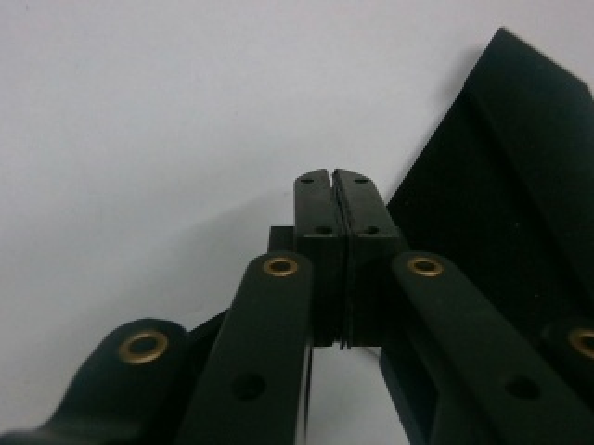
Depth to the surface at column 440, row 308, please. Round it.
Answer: 6 cm
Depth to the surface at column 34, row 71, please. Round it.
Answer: 14 cm
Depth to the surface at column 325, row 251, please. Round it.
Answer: 8 cm
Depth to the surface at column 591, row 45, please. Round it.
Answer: 22 cm
